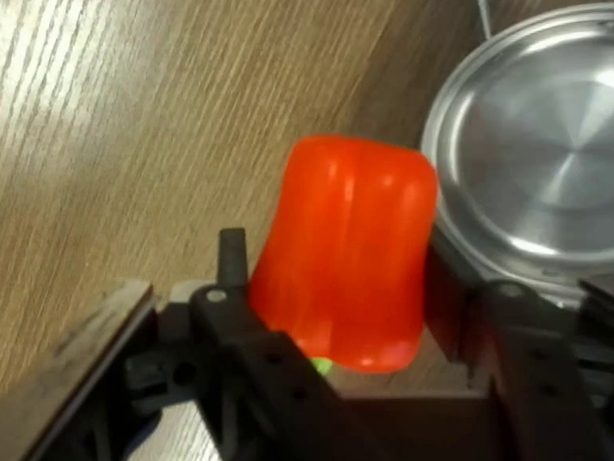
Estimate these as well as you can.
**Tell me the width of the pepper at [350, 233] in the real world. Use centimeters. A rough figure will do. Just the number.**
4

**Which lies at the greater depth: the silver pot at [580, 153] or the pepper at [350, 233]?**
silver pot

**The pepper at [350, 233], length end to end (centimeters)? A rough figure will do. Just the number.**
6

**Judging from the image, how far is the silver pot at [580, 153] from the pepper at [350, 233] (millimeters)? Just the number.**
143

